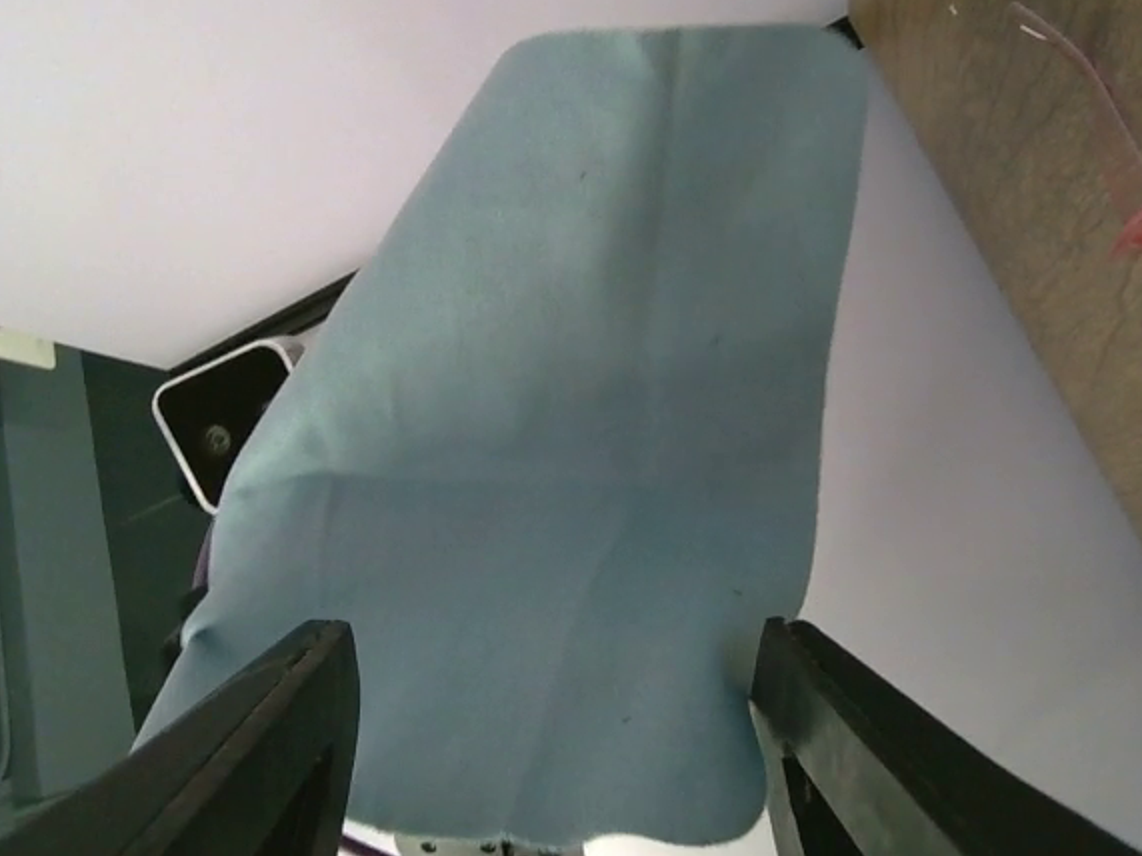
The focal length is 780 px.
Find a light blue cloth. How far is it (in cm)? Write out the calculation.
Location: (533, 465)
Edge pixels: (298, 368), (817, 473)
Apparent size = sqrt((817 - 298)**2 + (473 - 368)**2) = 530 px
Actual size ~ 8.9 cm
Depth = focal length * actual size / apparent size = 780 * 8.9 / 530 = 13.1 cm
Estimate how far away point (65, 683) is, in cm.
226.9
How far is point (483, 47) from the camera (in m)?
0.680
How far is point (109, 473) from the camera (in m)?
2.542
